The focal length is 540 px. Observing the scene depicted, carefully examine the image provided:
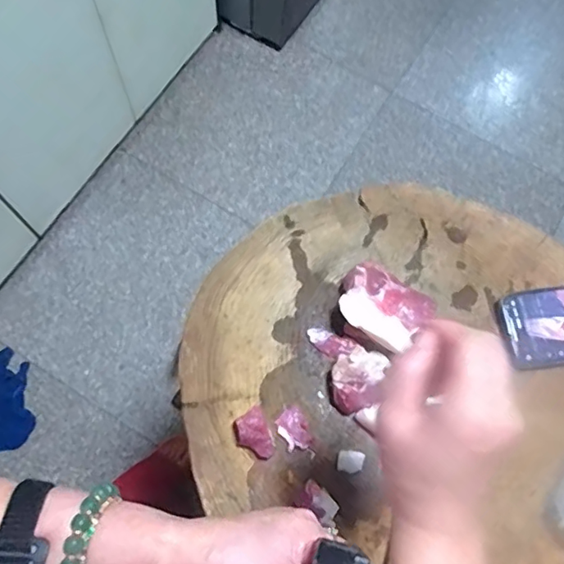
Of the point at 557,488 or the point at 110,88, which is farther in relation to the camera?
the point at 110,88

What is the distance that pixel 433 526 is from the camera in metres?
0.292

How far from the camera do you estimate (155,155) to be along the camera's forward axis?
1576 millimetres

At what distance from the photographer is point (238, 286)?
572mm

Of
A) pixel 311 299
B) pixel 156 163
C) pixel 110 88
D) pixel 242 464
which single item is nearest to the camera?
pixel 242 464

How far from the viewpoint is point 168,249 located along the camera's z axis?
1.466 meters

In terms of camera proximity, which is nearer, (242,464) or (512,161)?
(242,464)

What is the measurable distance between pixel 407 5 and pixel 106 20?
98.8 cm

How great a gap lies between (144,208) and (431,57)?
1007 mm

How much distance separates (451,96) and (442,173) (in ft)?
0.872

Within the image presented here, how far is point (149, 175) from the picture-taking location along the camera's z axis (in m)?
1.543

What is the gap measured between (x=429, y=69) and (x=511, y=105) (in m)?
0.273

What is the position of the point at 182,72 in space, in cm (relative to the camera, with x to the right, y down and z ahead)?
(-30.2, -63.4, 162.4)

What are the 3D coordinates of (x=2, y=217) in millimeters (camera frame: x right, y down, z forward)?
(-661, -152, 1271)

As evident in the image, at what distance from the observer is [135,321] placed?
139.5cm

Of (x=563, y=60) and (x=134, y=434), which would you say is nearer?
(x=134, y=434)

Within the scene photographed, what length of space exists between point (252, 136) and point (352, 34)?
1.663 ft

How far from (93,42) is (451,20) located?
1.118 meters

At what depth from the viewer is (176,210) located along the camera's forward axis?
150.1 cm

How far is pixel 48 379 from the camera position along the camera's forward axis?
1.328m

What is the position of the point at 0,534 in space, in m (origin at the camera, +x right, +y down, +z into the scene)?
(-0.156, 0.140, 0.297)

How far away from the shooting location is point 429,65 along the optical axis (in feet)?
5.513

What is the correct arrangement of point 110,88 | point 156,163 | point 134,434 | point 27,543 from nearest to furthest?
point 27,543 → point 134,434 → point 110,88 → point 156,163
